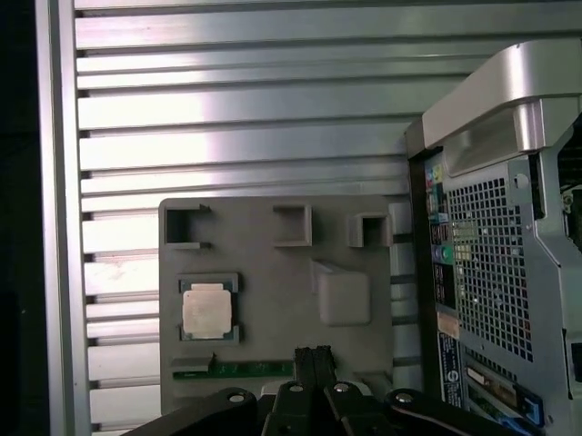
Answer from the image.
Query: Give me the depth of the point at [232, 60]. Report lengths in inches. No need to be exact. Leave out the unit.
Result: 14
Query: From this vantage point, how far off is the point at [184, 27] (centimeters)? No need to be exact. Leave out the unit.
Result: 35
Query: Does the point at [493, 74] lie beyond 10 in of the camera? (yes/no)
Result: no
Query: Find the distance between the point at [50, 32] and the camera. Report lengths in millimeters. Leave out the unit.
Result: 348
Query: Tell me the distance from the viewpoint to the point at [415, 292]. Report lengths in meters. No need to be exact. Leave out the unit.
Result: 0.35
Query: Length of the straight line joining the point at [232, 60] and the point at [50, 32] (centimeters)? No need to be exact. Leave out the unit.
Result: 18
